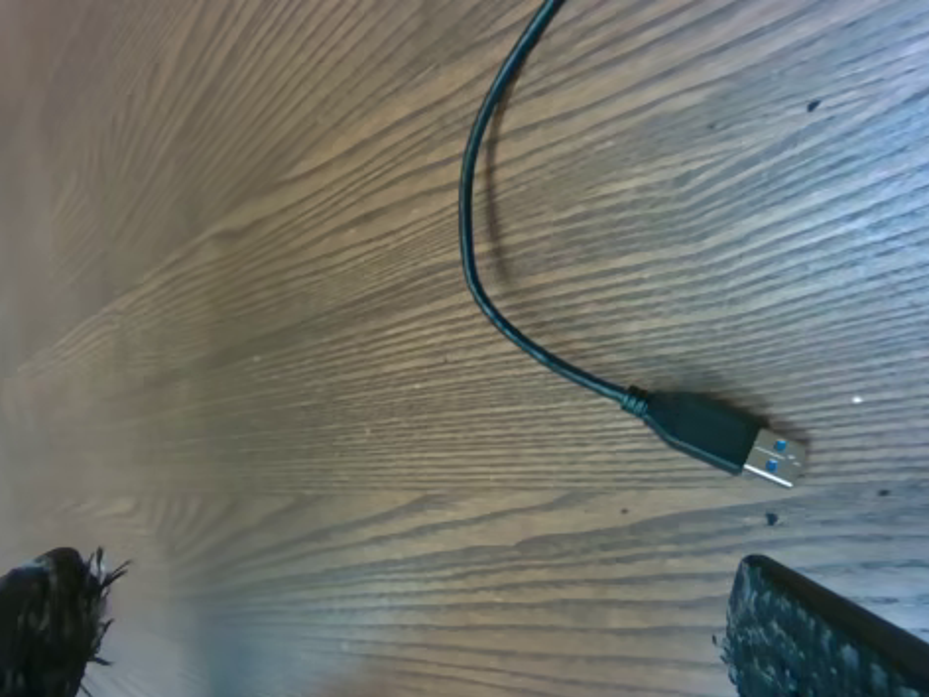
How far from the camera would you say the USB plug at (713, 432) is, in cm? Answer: 17.3 cm
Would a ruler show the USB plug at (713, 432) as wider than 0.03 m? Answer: Nope
